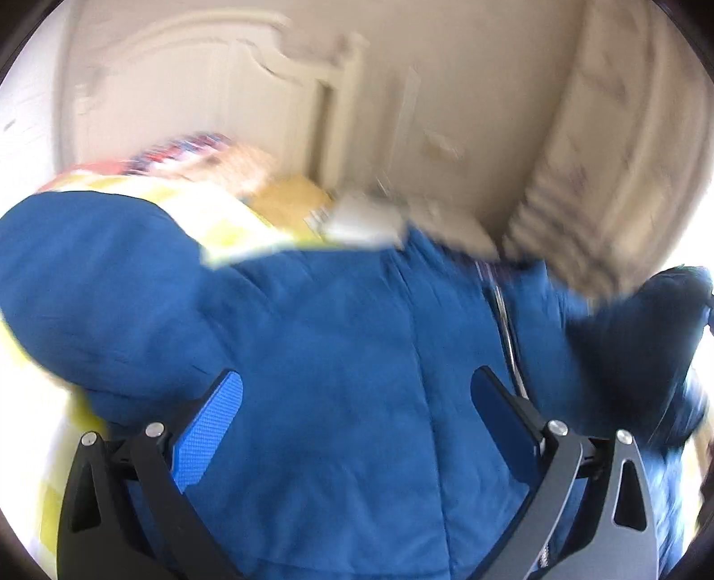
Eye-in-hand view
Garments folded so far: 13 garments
1. Which object has the greater depth, the point at (291, 195) or the large blue padded jacket at (339, 320)?
The point at (291, 195)
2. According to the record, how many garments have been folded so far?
13 garments
3. I need the actual distance from the point at (291, 195) to the beige striped cloth at (582, 199), not the on-screen one. Use meters.
0.926 meters
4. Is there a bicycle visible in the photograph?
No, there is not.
5. What's the distance from my viewpoint to the spot at pixel (455, 98), in meters?
0.774 meters
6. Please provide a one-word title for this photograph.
Bedroom
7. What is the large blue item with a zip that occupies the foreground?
A blue jacket
